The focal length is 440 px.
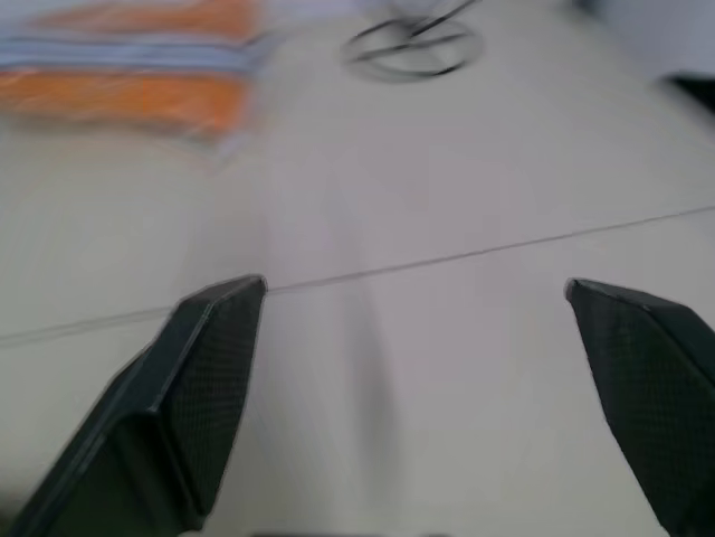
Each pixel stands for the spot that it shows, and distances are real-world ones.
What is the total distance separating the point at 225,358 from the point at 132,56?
346 millimetres

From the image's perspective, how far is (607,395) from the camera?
0.280 ft

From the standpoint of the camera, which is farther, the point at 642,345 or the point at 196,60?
the point at 196,60

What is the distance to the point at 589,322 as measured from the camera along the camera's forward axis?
0.305ft

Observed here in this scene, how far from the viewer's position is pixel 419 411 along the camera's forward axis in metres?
0.21

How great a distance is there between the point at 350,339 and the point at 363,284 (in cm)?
3.8

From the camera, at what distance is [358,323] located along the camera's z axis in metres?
0.24

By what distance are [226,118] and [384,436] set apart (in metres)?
0.28

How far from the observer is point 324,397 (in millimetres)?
215

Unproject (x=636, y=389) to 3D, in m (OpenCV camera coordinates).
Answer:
(0.049, 0.021, 0.075)

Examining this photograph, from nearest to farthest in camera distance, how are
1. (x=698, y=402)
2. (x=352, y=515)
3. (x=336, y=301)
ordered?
1. (x=698, y=402)
2. (x=352, y=515)
3. (x=336, y=301)

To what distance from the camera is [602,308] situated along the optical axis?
0.286 feet

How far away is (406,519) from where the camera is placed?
0.585 ft

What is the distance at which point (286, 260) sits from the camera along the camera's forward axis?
27.5 cm

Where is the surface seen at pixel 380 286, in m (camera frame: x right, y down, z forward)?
(0.017, 0.011, 0.257)

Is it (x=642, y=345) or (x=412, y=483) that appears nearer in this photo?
(x=642, y=345)

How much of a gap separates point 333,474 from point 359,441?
0.02 m

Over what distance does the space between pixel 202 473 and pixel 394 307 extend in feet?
0.61

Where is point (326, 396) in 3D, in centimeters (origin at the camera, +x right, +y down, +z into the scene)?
(-1.2, 6.3, 21.5)

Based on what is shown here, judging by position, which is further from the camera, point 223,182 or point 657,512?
point 223,182

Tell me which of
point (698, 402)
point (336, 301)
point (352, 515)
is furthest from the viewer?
point (336, 301)

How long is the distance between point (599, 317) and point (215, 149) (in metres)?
0.33

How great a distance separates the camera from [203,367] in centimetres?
6.7
